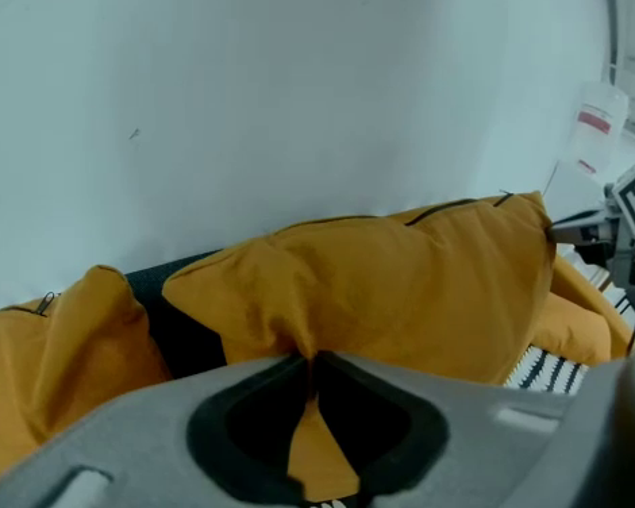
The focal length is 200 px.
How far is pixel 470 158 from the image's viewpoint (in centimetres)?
30.1

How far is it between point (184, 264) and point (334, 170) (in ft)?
0.617

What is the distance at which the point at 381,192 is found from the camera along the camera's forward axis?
0.858 ft

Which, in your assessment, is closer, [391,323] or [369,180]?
[391,323]

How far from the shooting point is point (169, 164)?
0.141m

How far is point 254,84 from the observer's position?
0.439 ft

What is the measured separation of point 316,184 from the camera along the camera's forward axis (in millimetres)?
216

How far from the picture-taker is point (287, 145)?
0.178 m

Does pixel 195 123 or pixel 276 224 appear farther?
pixel 276 224

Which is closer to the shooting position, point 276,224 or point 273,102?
point 273,102

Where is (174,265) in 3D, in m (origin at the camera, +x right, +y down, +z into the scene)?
(-0.146, 0.012, 0.184)

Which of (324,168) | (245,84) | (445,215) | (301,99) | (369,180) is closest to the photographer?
(245,84)

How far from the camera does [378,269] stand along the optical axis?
5.31 inches

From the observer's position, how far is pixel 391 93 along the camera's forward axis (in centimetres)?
18.2

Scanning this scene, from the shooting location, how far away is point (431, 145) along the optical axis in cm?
24.8

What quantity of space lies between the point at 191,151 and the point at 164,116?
3.7cm

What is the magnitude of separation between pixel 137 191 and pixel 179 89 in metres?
0.091

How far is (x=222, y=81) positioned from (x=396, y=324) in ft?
0.737

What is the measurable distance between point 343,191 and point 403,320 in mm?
162

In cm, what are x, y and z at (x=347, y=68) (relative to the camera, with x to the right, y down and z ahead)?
(2.9, -17.4, 15.1)

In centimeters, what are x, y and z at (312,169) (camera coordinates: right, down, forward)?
(-0.5, -8.8, 20.4)

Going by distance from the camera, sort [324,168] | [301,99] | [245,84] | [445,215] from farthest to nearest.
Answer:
[324,168] > [445,215] > [301,99] > [245,84]

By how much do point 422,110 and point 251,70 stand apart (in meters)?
0.201
